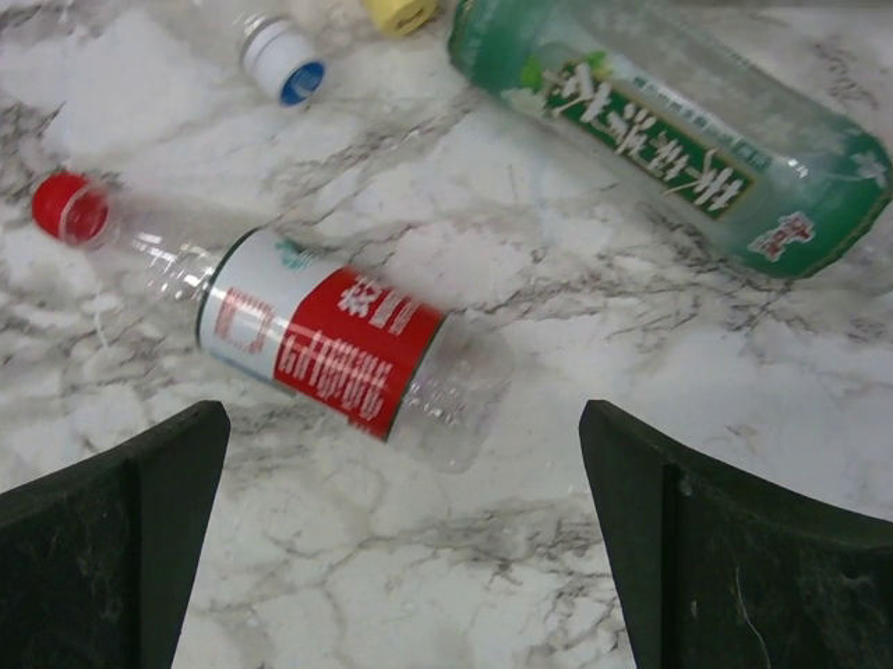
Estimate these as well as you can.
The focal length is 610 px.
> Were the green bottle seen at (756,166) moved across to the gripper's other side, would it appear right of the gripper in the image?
No.
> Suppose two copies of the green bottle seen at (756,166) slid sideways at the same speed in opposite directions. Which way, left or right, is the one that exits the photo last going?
Left.
